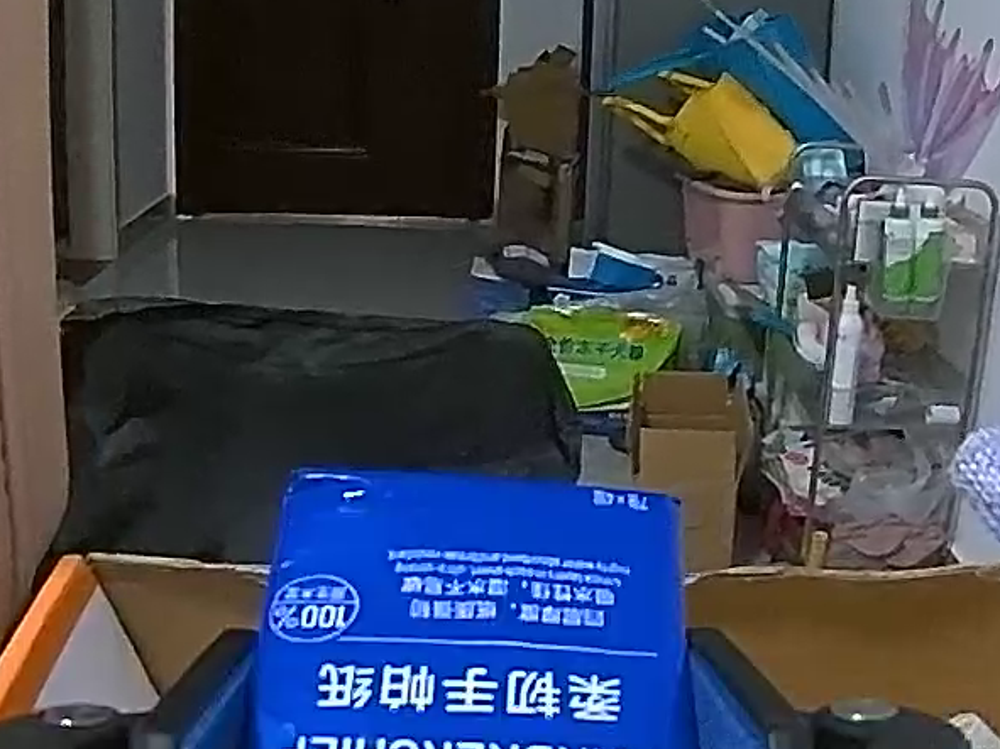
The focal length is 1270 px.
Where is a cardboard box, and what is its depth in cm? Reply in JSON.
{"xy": [694, 435], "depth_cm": 195.4}
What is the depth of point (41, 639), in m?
0.246
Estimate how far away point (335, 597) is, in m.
0.144
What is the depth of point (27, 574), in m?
0.339
